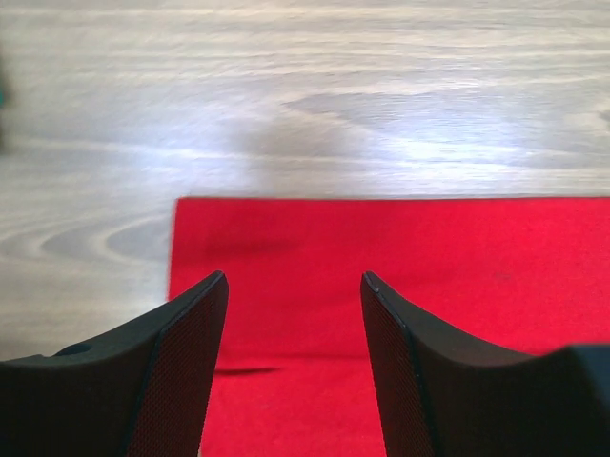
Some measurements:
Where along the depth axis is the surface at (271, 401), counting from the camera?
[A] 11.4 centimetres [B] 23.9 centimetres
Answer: B
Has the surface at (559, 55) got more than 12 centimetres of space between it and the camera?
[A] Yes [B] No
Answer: A
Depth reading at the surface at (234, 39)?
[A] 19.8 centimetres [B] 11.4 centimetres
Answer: A
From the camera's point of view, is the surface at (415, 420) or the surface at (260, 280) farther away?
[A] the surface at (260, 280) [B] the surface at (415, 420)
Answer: A
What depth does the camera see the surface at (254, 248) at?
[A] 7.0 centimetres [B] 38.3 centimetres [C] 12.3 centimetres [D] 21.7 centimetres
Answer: D
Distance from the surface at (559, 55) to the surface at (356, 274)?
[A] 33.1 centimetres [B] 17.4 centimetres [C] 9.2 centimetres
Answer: B
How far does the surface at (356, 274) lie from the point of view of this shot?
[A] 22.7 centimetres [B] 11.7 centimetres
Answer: A
